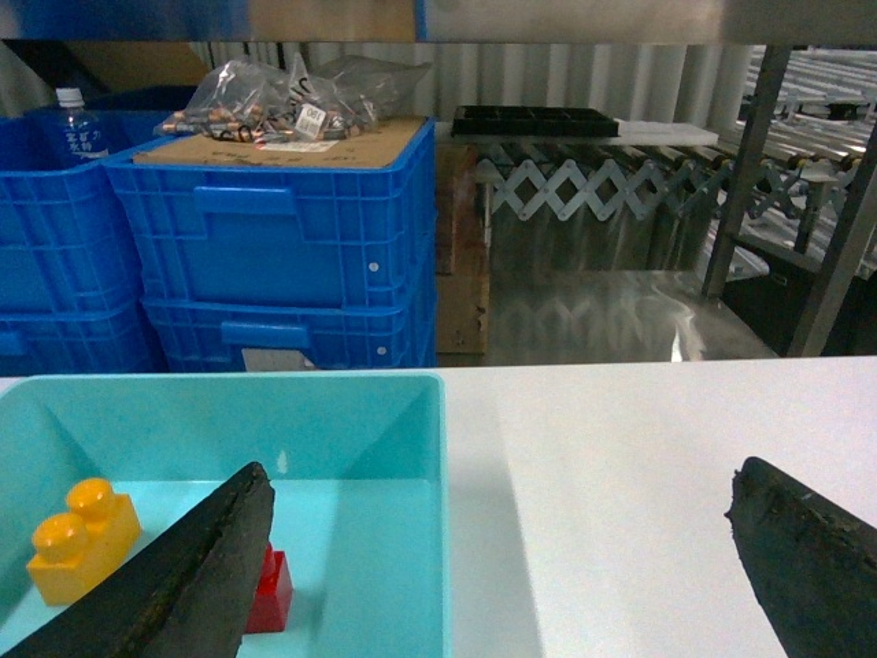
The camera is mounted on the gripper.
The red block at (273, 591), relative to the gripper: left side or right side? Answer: left
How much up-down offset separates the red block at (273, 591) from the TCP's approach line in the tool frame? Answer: down 0.219 meters
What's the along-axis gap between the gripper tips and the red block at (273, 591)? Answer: approximately 0.128 meters
